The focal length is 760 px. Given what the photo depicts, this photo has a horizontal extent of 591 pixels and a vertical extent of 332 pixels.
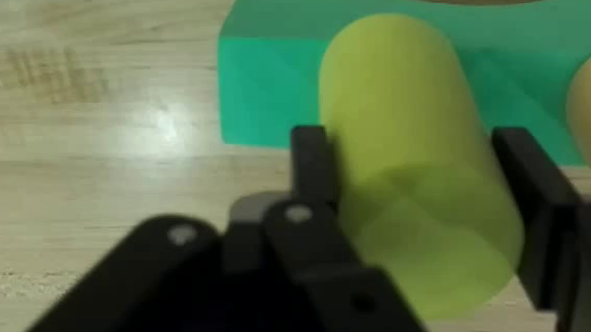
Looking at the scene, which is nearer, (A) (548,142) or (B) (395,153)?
(B) (395,153)

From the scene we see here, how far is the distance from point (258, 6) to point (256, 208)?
0.112 m

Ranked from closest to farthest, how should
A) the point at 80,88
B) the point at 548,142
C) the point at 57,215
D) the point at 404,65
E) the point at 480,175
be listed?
the point at 480,175 < the point at 404,65 < the point at 548,142 < the point at 80,88 < the point at 57,215

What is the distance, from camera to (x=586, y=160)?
19.8cm

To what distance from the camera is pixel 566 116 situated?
212mm

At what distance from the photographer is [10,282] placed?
0.373m

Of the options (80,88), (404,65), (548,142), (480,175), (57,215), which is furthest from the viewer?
(57,215)

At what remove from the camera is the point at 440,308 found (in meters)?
0.151

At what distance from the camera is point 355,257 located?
11.5cm

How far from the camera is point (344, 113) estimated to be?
0.543 ft

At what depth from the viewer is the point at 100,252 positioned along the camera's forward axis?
358 millimetres

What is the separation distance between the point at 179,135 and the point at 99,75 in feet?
0.136

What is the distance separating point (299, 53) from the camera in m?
0.214

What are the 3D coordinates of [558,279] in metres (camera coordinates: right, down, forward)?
(0.047, 0.020, 0.139)

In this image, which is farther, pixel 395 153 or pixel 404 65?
pixel 404 65

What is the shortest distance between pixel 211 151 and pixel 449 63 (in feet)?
0.516

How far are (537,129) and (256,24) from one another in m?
0.086

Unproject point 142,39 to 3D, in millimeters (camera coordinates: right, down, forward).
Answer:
(-61, -50, 299)

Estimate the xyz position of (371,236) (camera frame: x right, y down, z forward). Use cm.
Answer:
(1.4, 1.3, 14.6)

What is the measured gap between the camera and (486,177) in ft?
0.467

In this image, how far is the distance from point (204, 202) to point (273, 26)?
13.3cm
